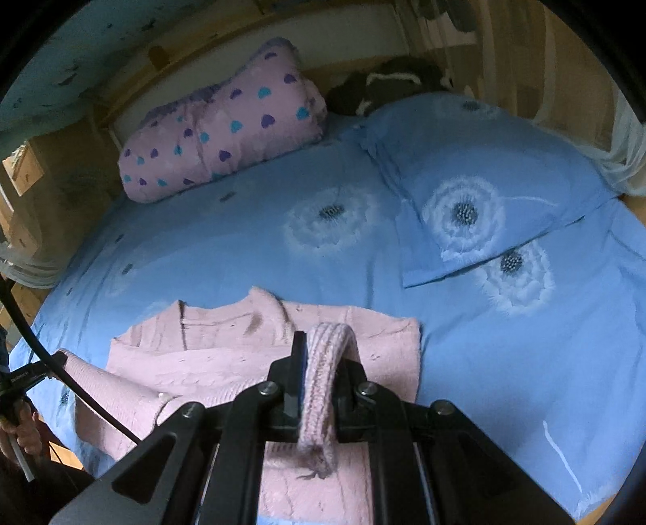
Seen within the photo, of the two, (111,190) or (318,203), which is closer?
(318,203)

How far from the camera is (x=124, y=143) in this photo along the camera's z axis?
1148 mm

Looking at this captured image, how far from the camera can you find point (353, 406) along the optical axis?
77 millimetres

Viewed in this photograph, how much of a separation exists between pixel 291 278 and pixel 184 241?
1.191 feet

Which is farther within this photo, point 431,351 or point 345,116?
point 345,116

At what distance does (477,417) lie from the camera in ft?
0.537

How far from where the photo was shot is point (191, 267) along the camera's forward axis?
465 millimetres

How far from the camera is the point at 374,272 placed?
0.321 m

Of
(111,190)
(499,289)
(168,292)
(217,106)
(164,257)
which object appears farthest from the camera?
(111,190)

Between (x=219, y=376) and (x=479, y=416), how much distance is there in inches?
11.05

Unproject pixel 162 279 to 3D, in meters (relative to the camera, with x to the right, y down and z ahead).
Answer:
(-0.329, 0.007, 0.475)

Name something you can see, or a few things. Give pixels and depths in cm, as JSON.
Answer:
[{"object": "pink heart-print rolled quilt", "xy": [225, 126], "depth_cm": 64.5}, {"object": "dark garment", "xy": [387, 81], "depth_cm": 76.7}, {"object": "blue pillow", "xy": [475, 189], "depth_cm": 27.3}]

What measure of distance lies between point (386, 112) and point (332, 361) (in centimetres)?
71.0

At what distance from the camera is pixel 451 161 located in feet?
1.046

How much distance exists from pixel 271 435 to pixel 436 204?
346 millimetres

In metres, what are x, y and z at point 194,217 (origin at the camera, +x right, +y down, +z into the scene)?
(-0.343, -0.172, 0.649)

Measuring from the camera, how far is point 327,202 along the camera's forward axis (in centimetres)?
46.9

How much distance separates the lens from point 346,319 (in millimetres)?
279
